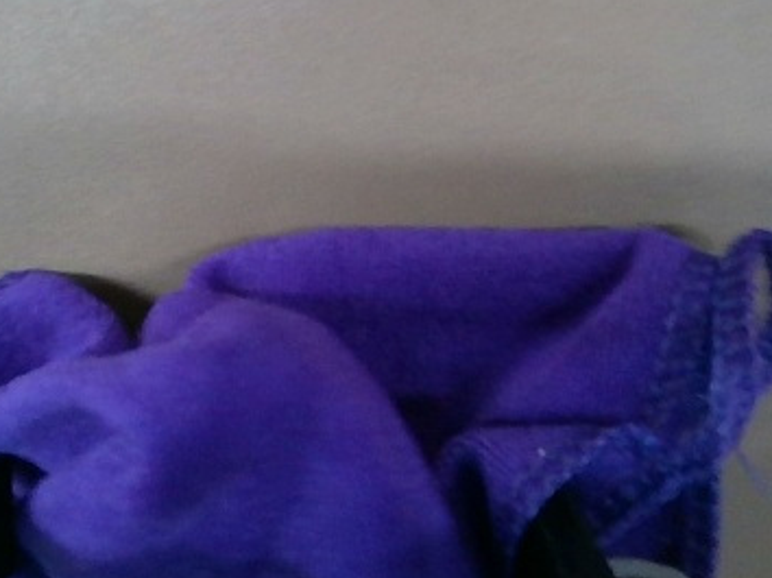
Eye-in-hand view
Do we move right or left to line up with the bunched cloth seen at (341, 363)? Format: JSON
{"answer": "right"}
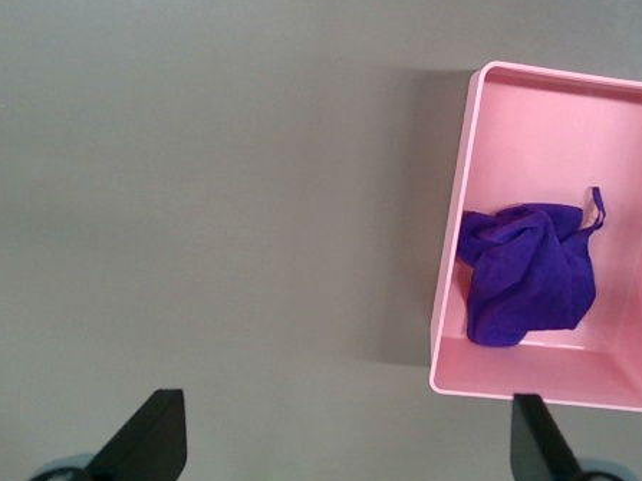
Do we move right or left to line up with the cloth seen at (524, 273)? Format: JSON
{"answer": "right"}
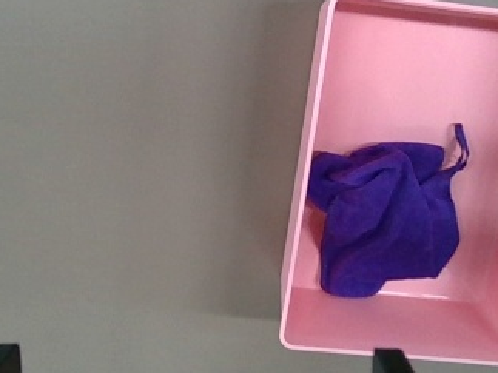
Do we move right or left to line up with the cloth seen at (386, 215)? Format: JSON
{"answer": "right"}
